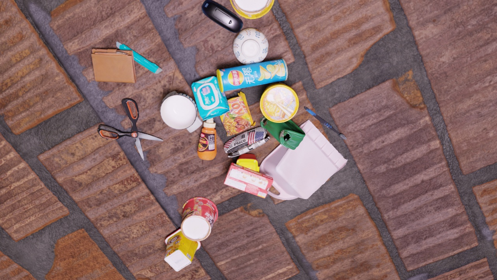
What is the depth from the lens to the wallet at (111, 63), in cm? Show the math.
Opposite edges: (92, 65), (134, 65)
Physical span across the line of sight ≈ 13.4 cm
Span in pixels = 134 − 92 = 42 px
Focal length ≈ 360 px
Distance = focal length × physical span ÷ span in pixels = 360 × 13.4 ÷ 42 = 114.9 cm
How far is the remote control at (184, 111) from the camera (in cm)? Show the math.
Opposite edges: (163, 120), (202, 120)
Physical span across the line of sight ≈ 13.2 cm
Span in pixels = 202 − 163 = 39 px
Distance = focal length × physical span ÷ span in pixels = 360 × 13.2 ÷ 39 = 121.8 cm
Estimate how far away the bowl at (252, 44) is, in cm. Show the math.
Opposite edges: (250, 27), (250, 63)
Physical span across the line of sight ≈ 11.1 cm
Span in pixels = 63 − 27 = 36 px
Distance = focal length × physical span ÷ span in pixels = 360 × 11.1 ÷ 36 = 111.0 cm
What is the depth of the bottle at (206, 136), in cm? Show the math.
Opposite edges: (207, 119), (206, 160)
Physical span across the line of sight ≈ 13.9 cm
Span in pixels = √((207 − 206)² + (160 − 119)²) = 41 px
Distance = focal length × physical span ÷ span in pixels = 360 × 13.9 ÷ 41 = 122.0 cm
